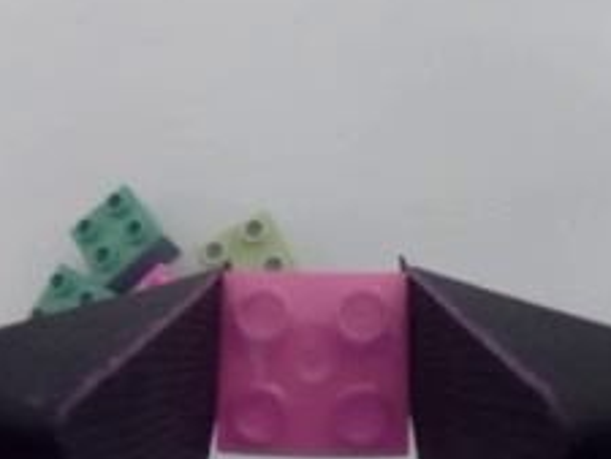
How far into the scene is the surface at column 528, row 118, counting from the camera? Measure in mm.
Approximately 234 mm.
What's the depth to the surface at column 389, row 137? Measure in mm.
245 mm from the camera.
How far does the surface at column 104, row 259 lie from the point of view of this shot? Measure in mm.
228 mm from the camera.
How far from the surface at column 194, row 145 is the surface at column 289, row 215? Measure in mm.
roughly 58 mm
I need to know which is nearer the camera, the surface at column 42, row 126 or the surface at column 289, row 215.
The surface at column 289, row 215 is closer to the camera.
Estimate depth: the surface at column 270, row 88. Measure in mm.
It's roughly 268 mm from the lens.
